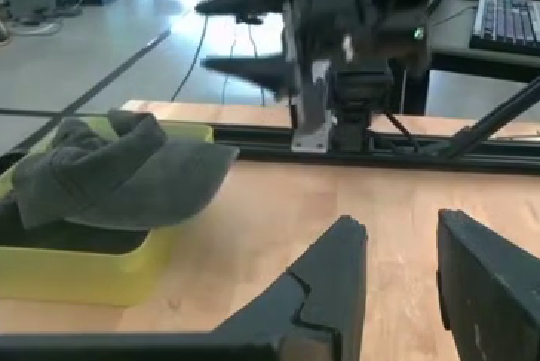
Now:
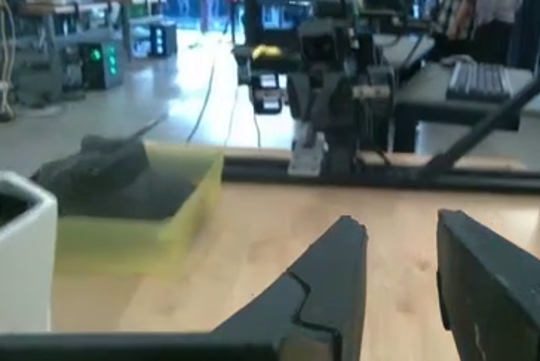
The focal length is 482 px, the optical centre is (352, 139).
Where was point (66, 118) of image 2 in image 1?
[62, 36]
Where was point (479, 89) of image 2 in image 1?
[508, 35]
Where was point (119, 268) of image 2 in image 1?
[97, 294]
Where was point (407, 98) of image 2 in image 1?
[425, 45]
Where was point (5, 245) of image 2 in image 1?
out of view
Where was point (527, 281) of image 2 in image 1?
on the gripper
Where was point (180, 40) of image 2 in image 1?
out of view
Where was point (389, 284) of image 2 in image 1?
[409, 311]
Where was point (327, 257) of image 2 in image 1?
on the gripper
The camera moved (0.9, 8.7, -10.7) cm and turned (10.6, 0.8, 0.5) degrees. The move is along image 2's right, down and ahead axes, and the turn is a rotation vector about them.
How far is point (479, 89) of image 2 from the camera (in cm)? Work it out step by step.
Match in image 1: (508, 35)
Lens distortion: small
With the camera's turn undone = (508, 35) rotated by (-10.6, -0.8, -0.5) degrees = (497, 125)
Parallax in y = 125 − 89 = 36 px
Pixels from centre = 125 − 139 = -14 px
Depth = (focal length × move down − pixels from centre × move ahead) / parallax = (482 × 8.7 − (-14) × (-10.7)) / 36 = (4193.4 − 149.8) / 36 = 4043.6 / 36 = 112.3 cm
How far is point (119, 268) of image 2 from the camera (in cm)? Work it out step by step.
Match in image 1: (97, 294)
Lens distortion: small
With the camera's turn undone = (97, 294) rotated by (-10.6, -0.8, -0.5) degrees = (68, 404)
Parallax in y = 404 − 268 = 136 px
Pixels from centre = 404 − 139 = 265 px
Depth = (focal length × move down − pixels from centre × move ahead) / parallax = (482 × 8.7 − 265 × (-10.7)) / 136 = (4193.4 − (-2835.5)) / 136 = 7028.9 / 136 = 51.7 cm
